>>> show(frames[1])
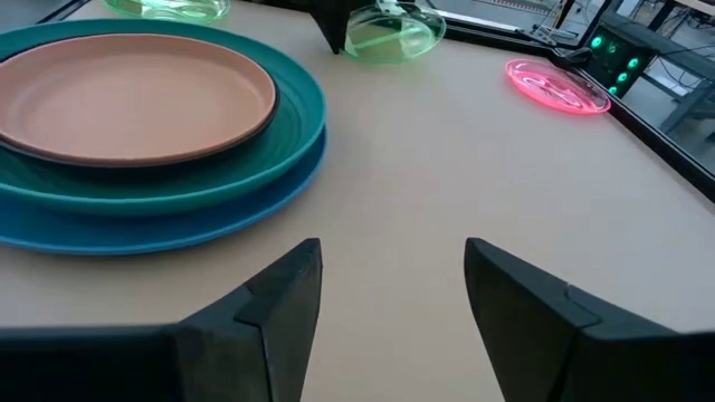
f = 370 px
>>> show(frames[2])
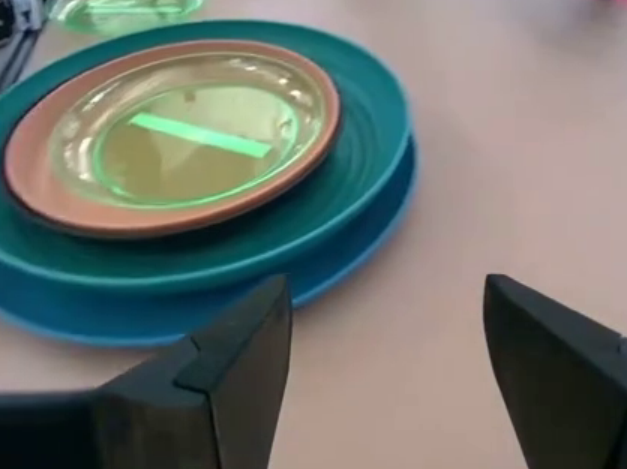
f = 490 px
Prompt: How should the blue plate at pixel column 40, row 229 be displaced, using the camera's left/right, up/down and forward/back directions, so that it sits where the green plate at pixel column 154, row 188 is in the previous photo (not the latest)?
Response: 3.7 cm right / 2.2 cm up / 3.8 cm forward.

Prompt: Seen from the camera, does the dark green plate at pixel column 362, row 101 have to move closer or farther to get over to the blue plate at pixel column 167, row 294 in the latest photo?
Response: Closer.

